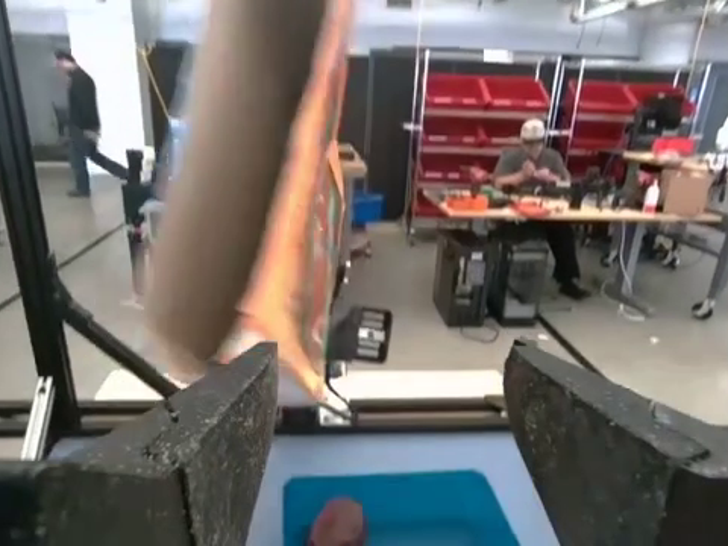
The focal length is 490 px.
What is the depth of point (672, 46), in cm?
449.1
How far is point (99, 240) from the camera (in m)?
4.38
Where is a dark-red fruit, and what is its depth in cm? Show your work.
Location: (338, 520)
Edges: (314, 521), (366, 521)
Apparent size = 366 - 314 = 52 px
Real size ≈ 5.9 cm
Depth = focal length · real size / apparent size = 490 · 5.9 / 52 = 55.6 cm
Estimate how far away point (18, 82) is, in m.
0.59
